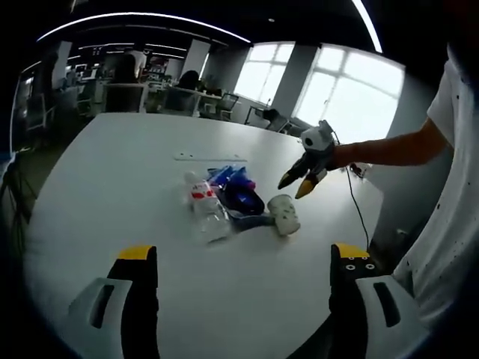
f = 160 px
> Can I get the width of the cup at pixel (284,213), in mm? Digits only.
57
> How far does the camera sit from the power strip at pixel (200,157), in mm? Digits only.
540
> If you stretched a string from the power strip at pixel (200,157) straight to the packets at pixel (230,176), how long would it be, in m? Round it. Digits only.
0.18
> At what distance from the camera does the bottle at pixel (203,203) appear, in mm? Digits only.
290
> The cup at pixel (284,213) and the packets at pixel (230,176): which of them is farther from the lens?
packets
